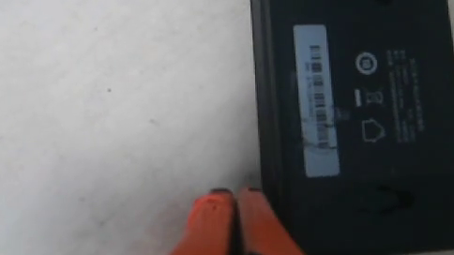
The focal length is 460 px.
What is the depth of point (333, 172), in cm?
11.8
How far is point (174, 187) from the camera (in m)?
0.14
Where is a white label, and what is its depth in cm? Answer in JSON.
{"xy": [314, 86], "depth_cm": 12.0}
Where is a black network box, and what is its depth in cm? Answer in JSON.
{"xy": [365, 157], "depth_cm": 12.0}
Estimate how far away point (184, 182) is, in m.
0.14
